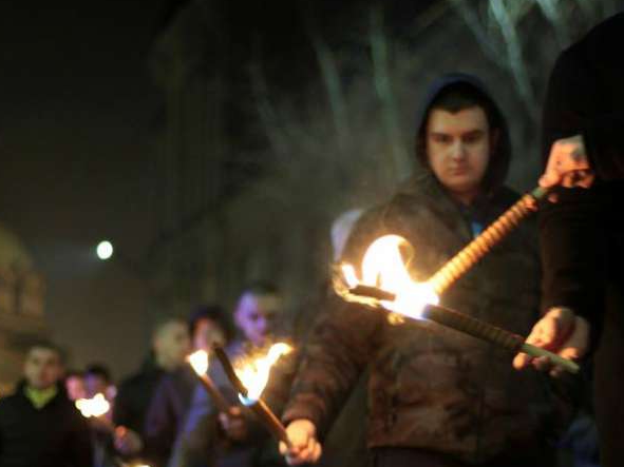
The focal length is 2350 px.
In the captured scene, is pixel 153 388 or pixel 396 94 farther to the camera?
pixel 396 94

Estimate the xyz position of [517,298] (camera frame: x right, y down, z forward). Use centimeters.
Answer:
(59, 19, 680)

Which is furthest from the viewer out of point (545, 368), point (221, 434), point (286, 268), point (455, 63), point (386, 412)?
point (286, 268)

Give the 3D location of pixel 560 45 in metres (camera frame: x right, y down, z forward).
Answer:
(3.99, -3.02, 37.90)

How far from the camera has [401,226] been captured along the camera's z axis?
6772 millimetres

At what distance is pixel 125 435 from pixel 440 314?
9.11m

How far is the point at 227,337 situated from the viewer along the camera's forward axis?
12.4 metres

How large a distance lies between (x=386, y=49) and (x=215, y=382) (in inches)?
1781

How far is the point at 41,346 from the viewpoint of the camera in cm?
1378

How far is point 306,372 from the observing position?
685 cm

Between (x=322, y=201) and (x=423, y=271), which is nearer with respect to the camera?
(x=423, y=271)

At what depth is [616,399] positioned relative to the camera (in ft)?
16.3

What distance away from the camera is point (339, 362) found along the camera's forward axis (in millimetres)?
6845

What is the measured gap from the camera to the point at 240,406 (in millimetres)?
9026

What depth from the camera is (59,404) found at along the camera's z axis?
1361 cm

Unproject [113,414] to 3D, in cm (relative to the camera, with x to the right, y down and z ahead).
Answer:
(-123, 112, 1452)

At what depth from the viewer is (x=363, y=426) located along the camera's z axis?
344 inches

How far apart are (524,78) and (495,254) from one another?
33.5 m

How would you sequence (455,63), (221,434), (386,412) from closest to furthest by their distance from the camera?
(386,412) → (221,434) → (455,63)

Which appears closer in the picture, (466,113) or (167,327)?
(466,113)

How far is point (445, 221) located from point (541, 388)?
1.82 feet

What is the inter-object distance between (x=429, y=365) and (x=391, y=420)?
19cm

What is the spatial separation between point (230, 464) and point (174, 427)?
203cm
